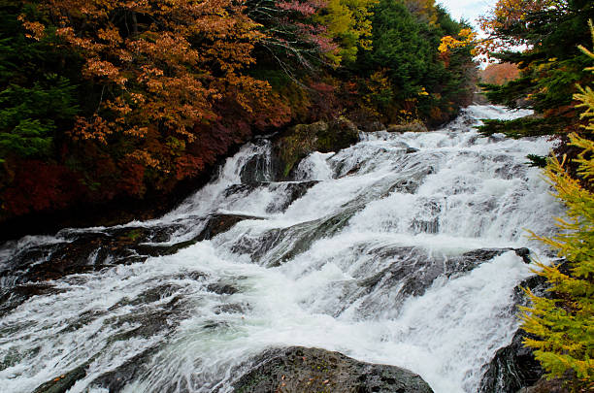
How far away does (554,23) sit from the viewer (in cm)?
491

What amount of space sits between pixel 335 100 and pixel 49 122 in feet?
45.9

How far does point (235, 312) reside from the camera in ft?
15.7

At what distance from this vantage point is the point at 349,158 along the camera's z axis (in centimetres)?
1222

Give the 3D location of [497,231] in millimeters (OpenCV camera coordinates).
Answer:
(3530, 615, 5941)

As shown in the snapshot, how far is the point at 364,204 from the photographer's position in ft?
25.2

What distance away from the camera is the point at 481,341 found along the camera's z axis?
3.58 metres

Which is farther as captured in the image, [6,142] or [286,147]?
[286,147]

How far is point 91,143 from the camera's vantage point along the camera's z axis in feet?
29.6

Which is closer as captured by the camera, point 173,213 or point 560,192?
point 560,192

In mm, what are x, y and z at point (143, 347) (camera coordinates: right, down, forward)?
(-1831, 1803, 4016)

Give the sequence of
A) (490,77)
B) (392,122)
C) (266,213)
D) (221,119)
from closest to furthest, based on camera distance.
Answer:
1. (266,213)
2. (221,119)
3. (392,122)
4. (490,77)

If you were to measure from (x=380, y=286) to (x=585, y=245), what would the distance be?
2.96 m

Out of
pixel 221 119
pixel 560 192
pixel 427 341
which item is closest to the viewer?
pixel 560 192

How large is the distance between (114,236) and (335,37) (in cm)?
1403

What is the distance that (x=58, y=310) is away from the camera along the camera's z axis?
5293 millimetres

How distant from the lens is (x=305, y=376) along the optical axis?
120 inches

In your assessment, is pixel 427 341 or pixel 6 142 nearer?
pixel 427 341

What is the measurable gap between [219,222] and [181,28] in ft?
17.7

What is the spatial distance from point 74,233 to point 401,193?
8.32 meters

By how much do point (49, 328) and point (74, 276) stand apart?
233cm

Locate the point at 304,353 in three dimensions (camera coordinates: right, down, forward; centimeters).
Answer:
(7, 154, 331)

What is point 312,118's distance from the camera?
15.9 meters
